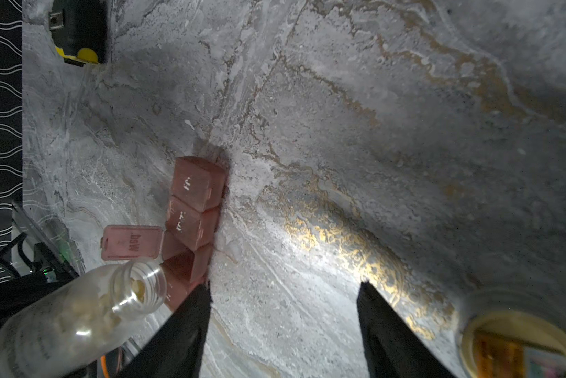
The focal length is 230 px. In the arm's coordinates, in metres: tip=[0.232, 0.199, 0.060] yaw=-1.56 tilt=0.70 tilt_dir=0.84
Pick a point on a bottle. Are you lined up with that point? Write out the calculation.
Bottle: pixel (74, 325)
Spot straight below the gripper: (327, 254)
Offset right in the image ≈ -0.126 m
Offset up in the image ≈ -0.038 m
Image right, in the arm's axes = (cos(yaw), sin(yaw)) = (cos(-1.56), sin(-1.56)) = (0.011, -1.000)
Image up, in the arm's axes = (-sin(yaw), cos(yaw)) = (1.000, 0.011)
Move = offset right · image right + offset up · image up = -0.126 · (0.011, -1.000) + (-0.038) · (1.000, 0.011) = (-0.039, 0.126) m
New position = tip + move = (0.232, 0.199) + (-0.039, 0.126) = (0.193, 0.325) m
Distance to move = √((-0.039)² + 0.126²) = 0.132 m
Lined up (within 0.02 m)? 0.132 ≥ 0.02, so no
